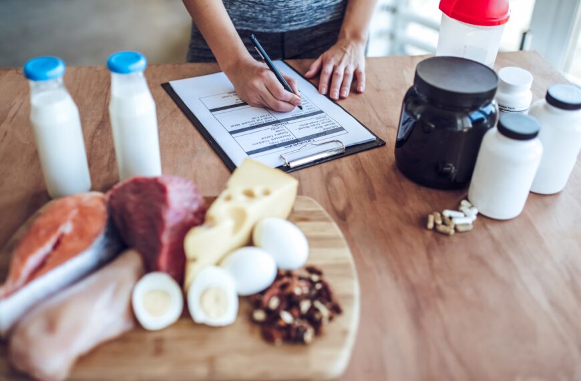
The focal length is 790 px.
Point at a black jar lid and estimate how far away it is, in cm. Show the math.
Position in the image: (455, 81)
Opposite edges: (415, 75), (495, 87)
Size in pixels = sqrt((495 - 415)^2 + (87 - 75)^2) = 81 px
True size ≈ 10.4 cm
Depth = focal length * true size / size in pixels = 790 * 10.4 / 81 = 101.4 cm
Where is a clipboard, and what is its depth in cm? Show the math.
Position in the image: (297, 158)
Opposite edges: (163, 88), (383, 144)
Size in pixels = sqrt((383 - 163)^2 + (144 - 88)^2) = 227 px
True size ≈ 32.9 cm
Depth = focal length * true size / size in pixels = 790 * 32.9 / 227 = 114.5 cm
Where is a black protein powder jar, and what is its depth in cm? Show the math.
Position in the image: (445, 121)
Opposite edges: (425, 185), (465, 59)
Size in pixels = sqrt((465 - 425)^2 + (185 - 59)^2) = 132 px
True size ≈ 17.1 cm
Depth = focal length * true size / size in pixels = 790 * 17.1 / 132 = 102.3 cm
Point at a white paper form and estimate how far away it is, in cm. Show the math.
Position in the image: (266, 123)
Opposite edges: (175, 93), (374, 137)
Size in pixels = sqrt((374 - 175)^2 + (137 - 93)^2) = 204 px
True size ≈ 31.0 cm
Depth = focal length * true size / size in pixels = 790 * 31.0 / 204 = 120.0 cm
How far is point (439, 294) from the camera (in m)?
0.942
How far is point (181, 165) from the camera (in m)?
1.122
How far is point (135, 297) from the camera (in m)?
0.873
